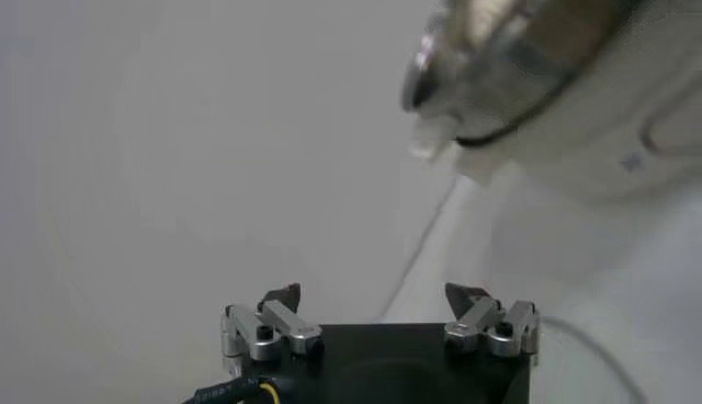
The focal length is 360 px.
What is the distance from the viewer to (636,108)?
25.7cm

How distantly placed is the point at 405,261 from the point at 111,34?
0.666m

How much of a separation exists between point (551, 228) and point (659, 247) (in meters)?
0.127

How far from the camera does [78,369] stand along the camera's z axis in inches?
27.14

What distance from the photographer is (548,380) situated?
13.48 inches

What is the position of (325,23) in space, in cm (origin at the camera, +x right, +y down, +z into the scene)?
(-5.2, -32.1, 63.6)

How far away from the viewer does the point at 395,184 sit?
0.711 meters

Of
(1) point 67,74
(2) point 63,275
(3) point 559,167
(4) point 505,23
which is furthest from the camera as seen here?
(2) point 63,275

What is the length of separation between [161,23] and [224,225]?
1.187 feet

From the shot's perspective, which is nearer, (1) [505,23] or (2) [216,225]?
(1) [505,23]

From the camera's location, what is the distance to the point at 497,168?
344 mm

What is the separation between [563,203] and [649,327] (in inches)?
6.78

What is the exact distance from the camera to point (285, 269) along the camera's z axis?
2.340 feet

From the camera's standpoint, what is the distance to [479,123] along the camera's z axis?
30.9cm

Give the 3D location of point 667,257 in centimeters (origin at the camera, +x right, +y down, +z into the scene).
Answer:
(25.5, 4.2, 29.1)

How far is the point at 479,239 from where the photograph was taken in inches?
21.84

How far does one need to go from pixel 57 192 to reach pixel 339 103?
1.711 feet

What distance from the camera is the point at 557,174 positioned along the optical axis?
13.28 inches

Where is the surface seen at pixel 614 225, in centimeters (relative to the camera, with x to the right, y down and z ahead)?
(25.2, 1.9, 34.6)

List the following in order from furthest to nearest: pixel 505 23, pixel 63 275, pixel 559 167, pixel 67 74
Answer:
pixel 63 275, pixel 67 74, pixel 559 167, pixel 505 23

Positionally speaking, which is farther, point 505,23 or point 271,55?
point 271,55

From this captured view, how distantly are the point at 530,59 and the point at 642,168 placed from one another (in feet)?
0.455

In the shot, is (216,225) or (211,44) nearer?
(211,44)
